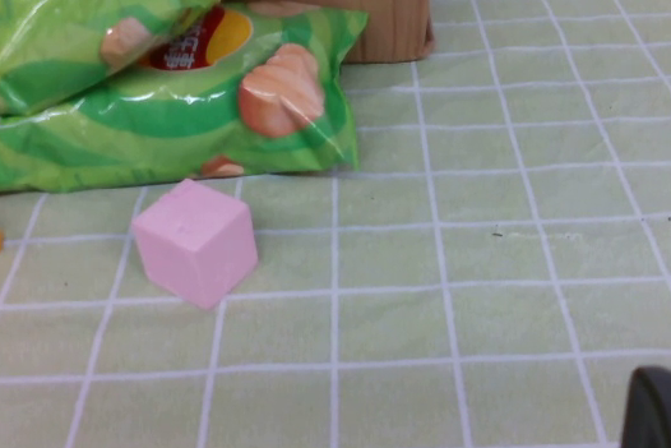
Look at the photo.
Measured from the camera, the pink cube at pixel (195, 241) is 30.8 cm away.
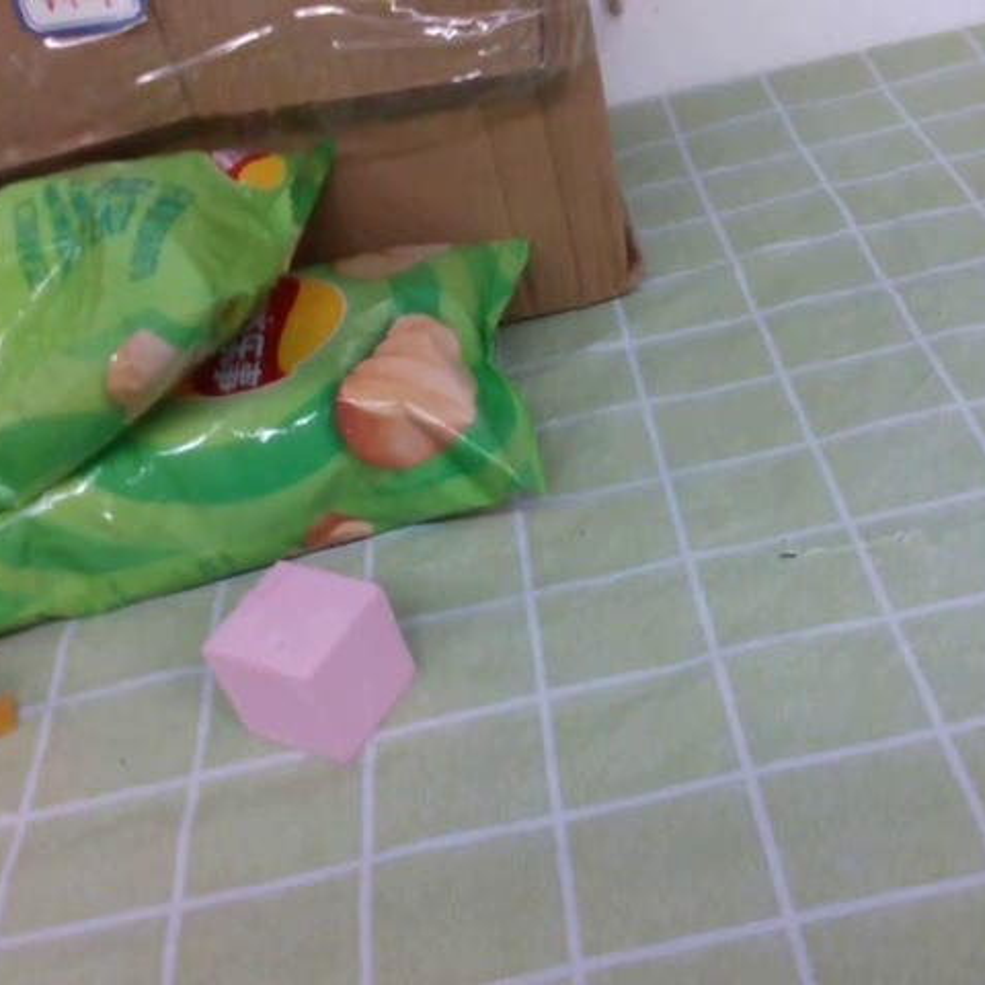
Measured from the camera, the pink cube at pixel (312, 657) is 31.2 cm away.
